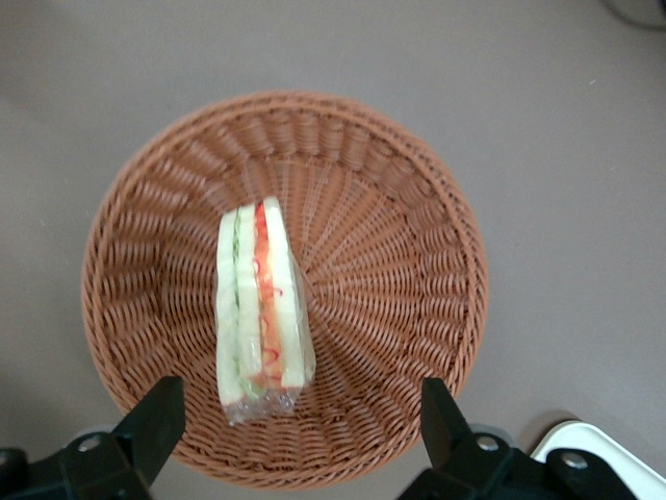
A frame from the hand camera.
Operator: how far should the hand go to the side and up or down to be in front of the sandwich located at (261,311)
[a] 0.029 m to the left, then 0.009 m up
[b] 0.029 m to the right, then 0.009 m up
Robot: [a] 0.029 m to the left, then 0.009 m up
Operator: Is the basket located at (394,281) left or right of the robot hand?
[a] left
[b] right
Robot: [b] right
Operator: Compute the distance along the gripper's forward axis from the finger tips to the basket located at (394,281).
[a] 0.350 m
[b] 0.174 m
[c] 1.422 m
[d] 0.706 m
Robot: [b] 0.174 m
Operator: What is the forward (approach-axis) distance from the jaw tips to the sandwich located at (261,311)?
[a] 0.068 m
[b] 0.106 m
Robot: [a] 0.068 m
